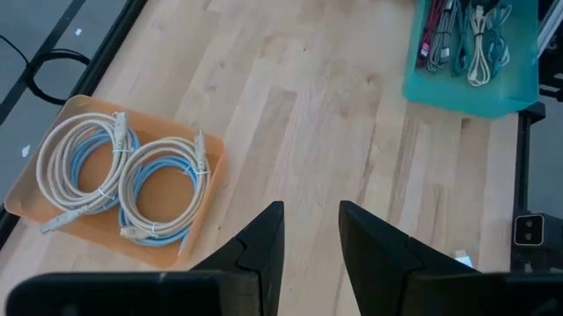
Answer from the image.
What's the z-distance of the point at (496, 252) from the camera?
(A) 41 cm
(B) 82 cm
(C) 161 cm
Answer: (A)
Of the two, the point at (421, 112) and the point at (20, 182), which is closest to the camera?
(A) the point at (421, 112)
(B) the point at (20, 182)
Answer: (B)
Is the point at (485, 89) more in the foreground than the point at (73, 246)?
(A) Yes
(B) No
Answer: (B)
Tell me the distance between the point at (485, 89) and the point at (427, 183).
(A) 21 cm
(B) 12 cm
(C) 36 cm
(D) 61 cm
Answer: (A)
